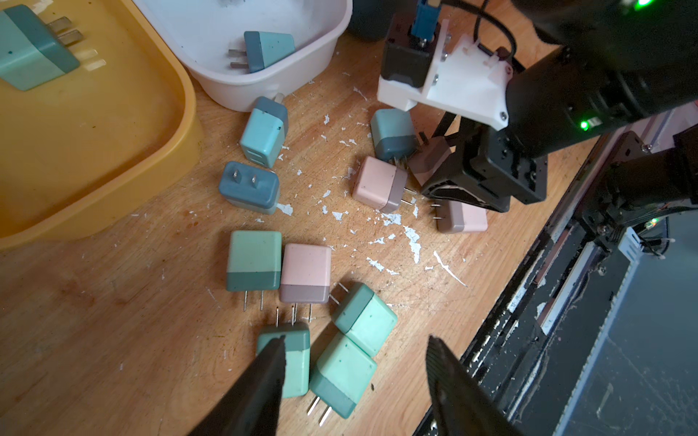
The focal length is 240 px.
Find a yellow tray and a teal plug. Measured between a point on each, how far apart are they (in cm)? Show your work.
Yellow tray: at (103, 133), depth ~ 20.8 cm
Teal plug: at (364, 318), depth ~ 20.9 cm
Gap across the image ~ 26.8 cm
Depth gap = 20.9 - 20.8 = 0.1 cm
Distance = sqrt(gap across the image**2 + depth gap**2) = sqrt(26.8**2 + 0.1**2) = 26.8 cm
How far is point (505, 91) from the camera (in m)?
0.17
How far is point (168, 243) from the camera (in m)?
0.21
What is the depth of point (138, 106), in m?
0.22
